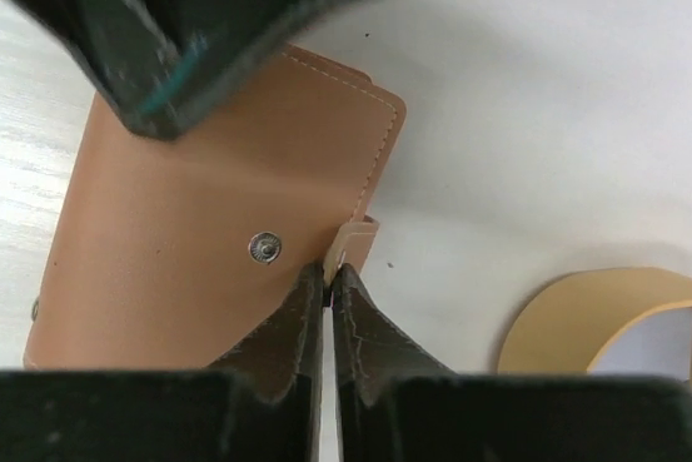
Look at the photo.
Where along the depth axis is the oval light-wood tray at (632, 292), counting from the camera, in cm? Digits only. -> 18.2
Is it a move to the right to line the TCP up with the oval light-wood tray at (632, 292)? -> yes
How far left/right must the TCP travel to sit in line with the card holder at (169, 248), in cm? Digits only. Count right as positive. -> -4.1
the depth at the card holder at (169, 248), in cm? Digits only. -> 14.0
